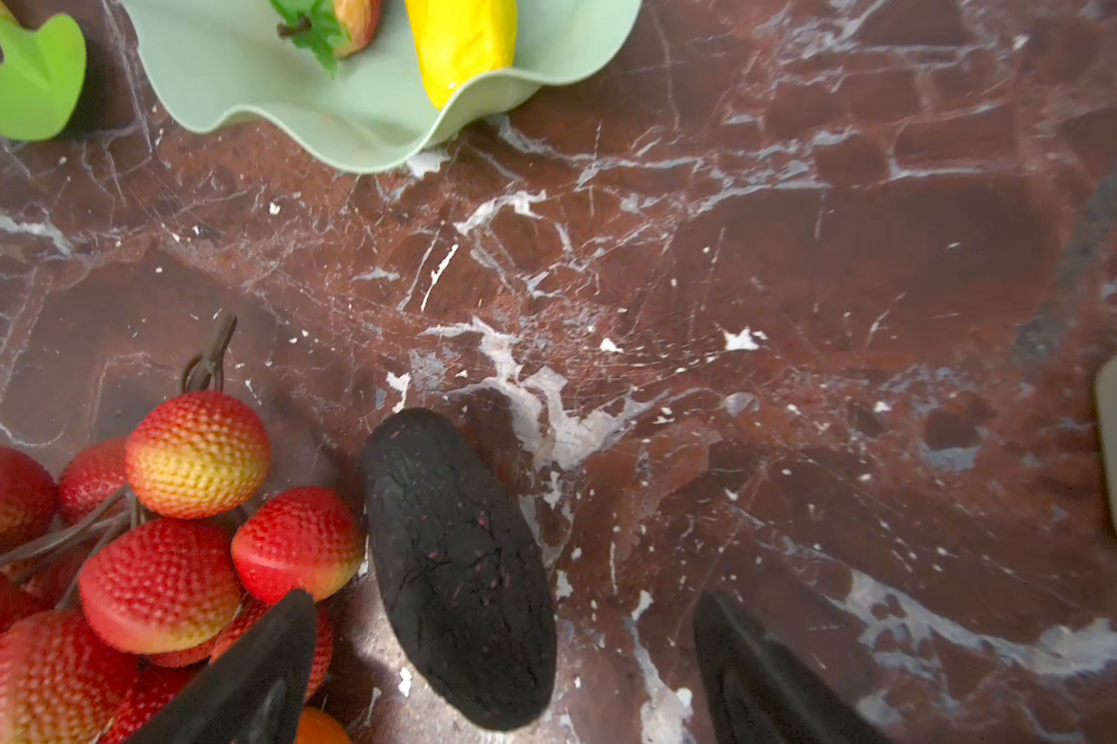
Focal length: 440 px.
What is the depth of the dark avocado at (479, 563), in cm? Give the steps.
Real size ≈ 4.9 cm
Opposite edges: (380, 591), (538, 547)
Apparent size = √((538 - 380)² + (591 - 547)²) = 164 px
Depth = focal length × real size / apparent size = 440 × 4.9 / 164 = 13.1 cm
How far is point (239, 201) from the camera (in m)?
0.218
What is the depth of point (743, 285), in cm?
17.4
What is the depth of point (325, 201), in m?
0.211
